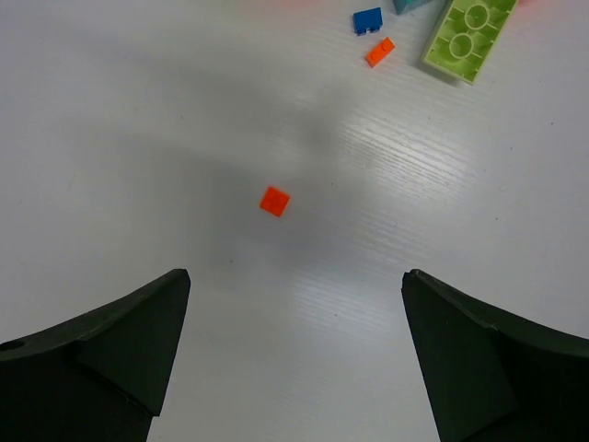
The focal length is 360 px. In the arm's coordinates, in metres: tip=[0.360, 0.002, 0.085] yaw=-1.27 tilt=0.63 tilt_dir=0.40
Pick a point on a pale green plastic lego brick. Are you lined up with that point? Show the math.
Pale green plastic lego brick: at (469, 28)
Where the gripper would land if lowered vertically: (306, 223)
Gap right in the image ≈ 0.089 m
Gap up in the image ≈ 0.114 m
Image right, in the arm's axes = (cos(yaw), sin(yaw)) = (cos(-1.27), sin(-1.27)) = (0.296, -0.955)
Image up, in the arm's axes = (-sin(yaw), cos(yaw)) = (0.955, 0.296)
Move = gap right × image right + gap up × image up = 0.089 × (0.296, -0.955) + 0.114 × (0.955, 0.296) = (0.135, -0.051) m
Goal = tip + move = (0.360, 0.002) + (0.135, -0.051) = (0.495, -0.049) m
Distance to move = √(0.135² + (-0.051)²) = 0.144 m
Lined up (within 0.02 m)? 0.144 ≥ 0.02, so no
